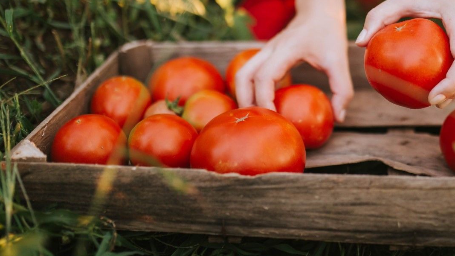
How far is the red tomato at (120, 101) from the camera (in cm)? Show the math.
Opposite edges: (97, 86), (143, 113)
True size ~ 5.3 cm
Size in the image = sqrt((143 - 97)**2 + (113 - 86)**2) = 53 px
Focal length ~ 770 px
Distance = focal length * true size / size in the image = 770 * 5.3 / 53 = 77.0 cm
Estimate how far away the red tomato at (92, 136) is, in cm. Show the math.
Opposite edges: (52, 141), (125, 141)
True size ~ 6.6 cm
Size in the image = 125 - 52 = 73 px
Distance = focal length * true size / size in the image = 770 * 6.6 / 73 = 69.6 cm
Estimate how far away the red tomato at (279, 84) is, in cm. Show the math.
Opposite edges: (226, 86), (290, 73)
True size ~ 6.9 cm
Size in the image = sqrt((290 - 226)**2 + (86 - 73)**2) = 65 px
Distance = focal length * true size / size in the image = 770 * 6.9 / 65 = 81.7 cm
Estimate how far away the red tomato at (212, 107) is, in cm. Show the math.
Opposite edges: (185, 120), (226, 94)
True size ~ 4.7 cm
Size in the image = sqrt((226 - 185)**2 + (120 - 94)**2) = 49 px
Distance = focal length * true size / size in the image = 770 * 4.7 / 49 = 73.9 cm
